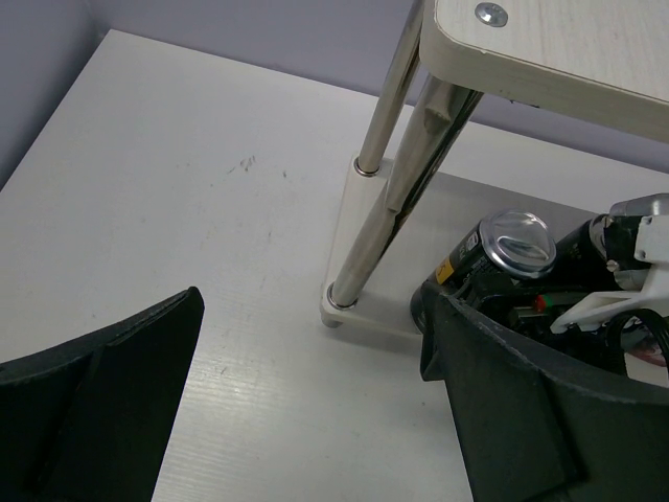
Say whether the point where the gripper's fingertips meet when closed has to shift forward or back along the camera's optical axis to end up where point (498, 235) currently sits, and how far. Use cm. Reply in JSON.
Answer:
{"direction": "forward", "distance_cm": 12.1}

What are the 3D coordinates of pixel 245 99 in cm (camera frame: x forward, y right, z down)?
(55.8, -12.0, -21.0)

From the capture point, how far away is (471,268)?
285 millimetres

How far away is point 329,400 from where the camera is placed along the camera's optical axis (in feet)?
1.339

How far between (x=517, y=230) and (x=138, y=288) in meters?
0.364

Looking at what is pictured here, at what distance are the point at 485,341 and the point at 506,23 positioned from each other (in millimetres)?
110

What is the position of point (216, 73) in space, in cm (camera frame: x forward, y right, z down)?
(57.0, -16.3, -25.2)

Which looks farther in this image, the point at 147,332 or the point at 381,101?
the point at 381,101

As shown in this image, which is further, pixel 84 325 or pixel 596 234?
pixel 84 325

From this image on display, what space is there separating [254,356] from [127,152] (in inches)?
11.60

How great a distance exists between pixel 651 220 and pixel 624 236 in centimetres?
1.5

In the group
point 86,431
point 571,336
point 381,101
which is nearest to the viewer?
point 86,431

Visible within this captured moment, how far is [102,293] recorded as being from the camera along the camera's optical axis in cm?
41.7

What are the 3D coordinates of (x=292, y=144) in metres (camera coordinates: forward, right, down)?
(0.537, -0.054, -0.143)

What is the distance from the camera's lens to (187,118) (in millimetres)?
529

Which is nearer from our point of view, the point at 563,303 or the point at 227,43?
the point at 563,303

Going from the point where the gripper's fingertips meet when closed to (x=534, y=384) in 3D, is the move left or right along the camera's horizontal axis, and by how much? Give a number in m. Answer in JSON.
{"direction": "right", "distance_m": 0.043}

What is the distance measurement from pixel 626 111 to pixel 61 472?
189 mm

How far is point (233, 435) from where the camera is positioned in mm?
381

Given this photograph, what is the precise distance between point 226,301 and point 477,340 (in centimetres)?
36.3

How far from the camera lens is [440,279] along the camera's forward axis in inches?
12.92

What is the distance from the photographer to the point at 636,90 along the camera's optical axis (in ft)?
0.443

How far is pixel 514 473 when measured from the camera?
0.271ft

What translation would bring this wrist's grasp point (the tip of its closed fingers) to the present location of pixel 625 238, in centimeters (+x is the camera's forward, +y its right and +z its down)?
(3.3, 13.8, -2.4)

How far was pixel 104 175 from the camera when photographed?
0.475 m

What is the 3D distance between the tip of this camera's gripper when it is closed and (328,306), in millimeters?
234

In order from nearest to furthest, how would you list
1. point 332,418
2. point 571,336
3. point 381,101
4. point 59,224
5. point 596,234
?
point 571,336
point 596,234
point 381,101
point 332,418
point 59,224
